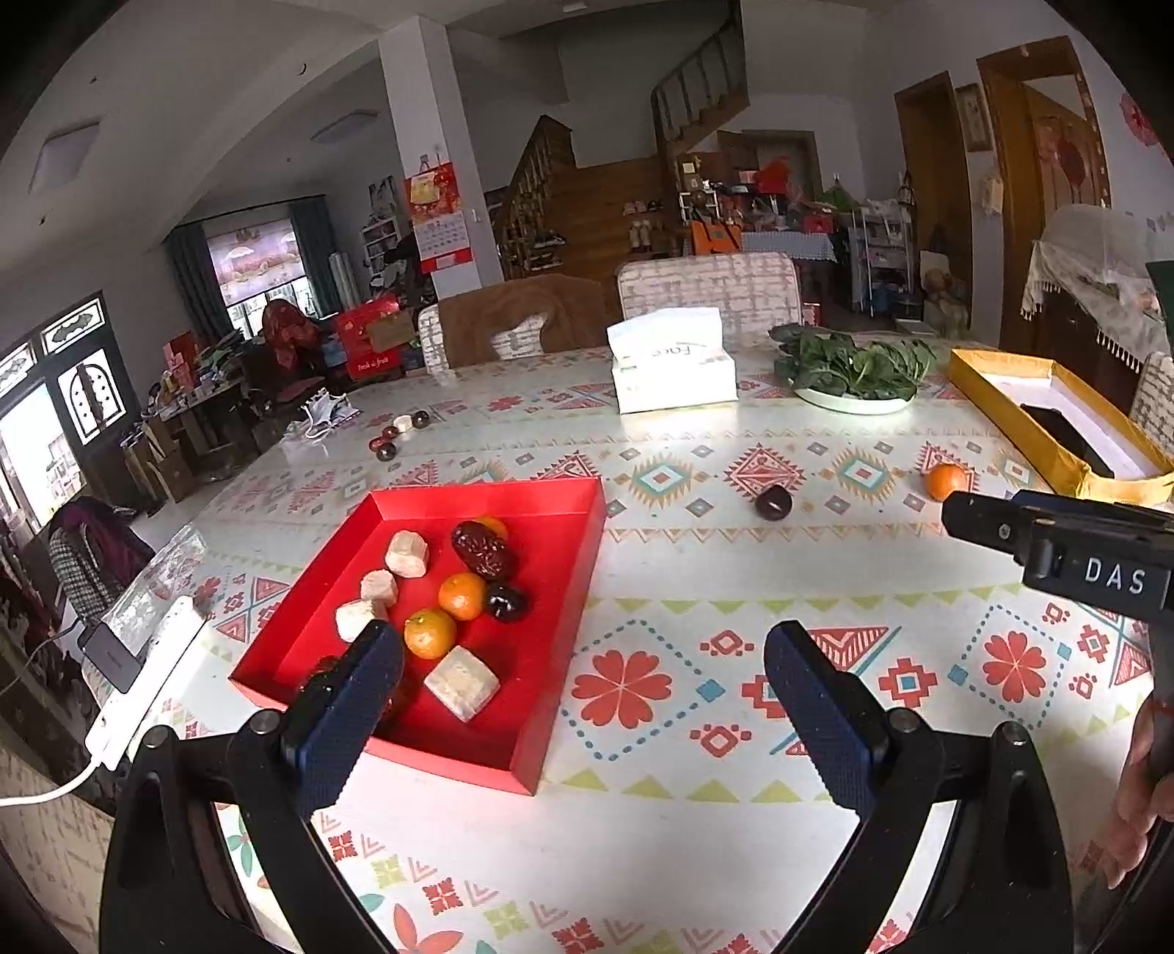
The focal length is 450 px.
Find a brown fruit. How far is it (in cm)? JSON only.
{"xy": [483, 551], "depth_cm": 29.6}
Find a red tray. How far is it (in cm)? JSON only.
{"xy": [552, 518], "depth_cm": 36.9}
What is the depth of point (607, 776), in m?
0.188
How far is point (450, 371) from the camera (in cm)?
85.2
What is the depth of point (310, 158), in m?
3.855
